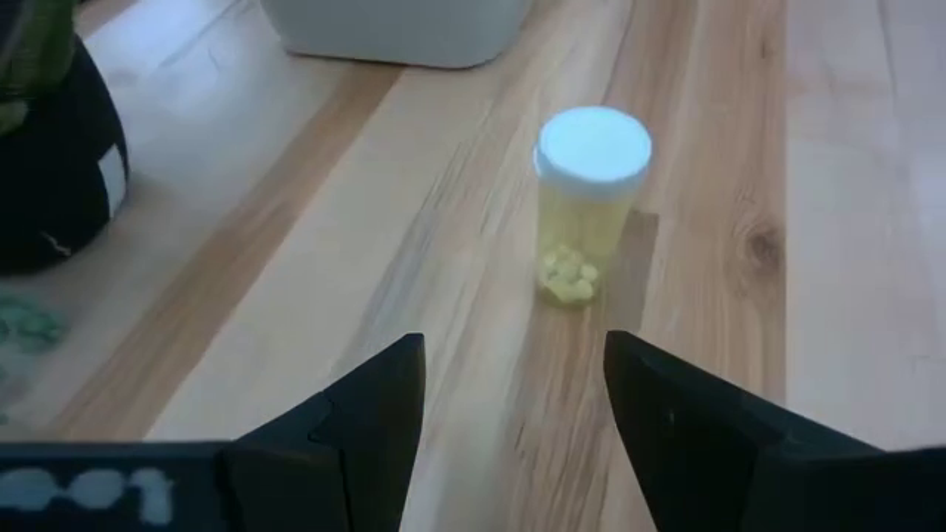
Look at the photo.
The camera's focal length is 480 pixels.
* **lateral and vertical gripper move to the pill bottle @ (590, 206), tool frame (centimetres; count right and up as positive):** (1.9, 2.9)
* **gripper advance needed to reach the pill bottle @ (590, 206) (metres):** 0.026
